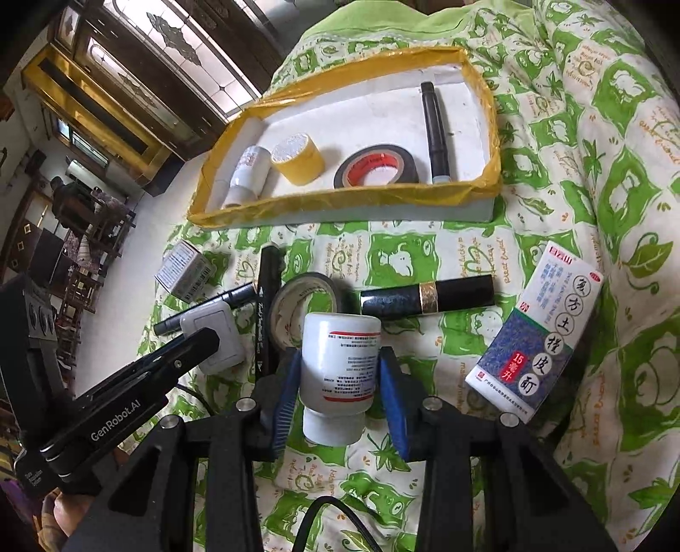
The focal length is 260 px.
Of the point at column 406, row 163 and the point at column 267, row 391, the more remote from the camera is the point at column 406, row 163.
From where the picture was taken, the point at column 375, row 220 is about 17.5 cm away.
For the point at column 291, row 400 versus the point at column 143, row 212, closer to the camera is the point at column 291, row 400.
A string stretched from the point at column 291, row 400 to the point at column 375, row 220 would measure 12.9 cm.
The direct distance between the point at column 468, row 103 and the point at column 413, row 80 works out to 7.1 cm.
Along the camera's viewing axis, the point at column 468, row 103 is 17.4 cm out.
The point at column 413, row 80 has a depth from the camera of 20.5 cm.
